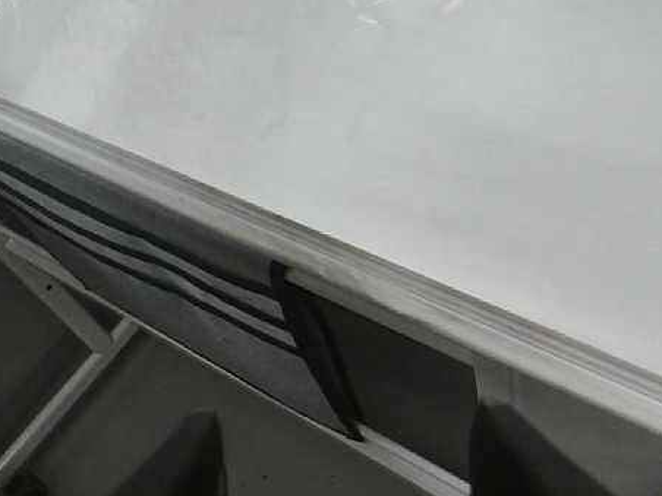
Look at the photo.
The depth at the spot at pixel <330, 476> is 108 centimeters.
The depth at the spot at pixel <438, 101> is 26 centimeters.
From where the picture was taken, the spot at pixel <223, 303> is about 54 centimeters away.
The depth of the spot at pixel <21, 97> exceeds that of the spot at pixel <535, 207> by 15 centimeters.
The z-distance from the camera to the spot at pixel <599, 22> is 22 centimeters.
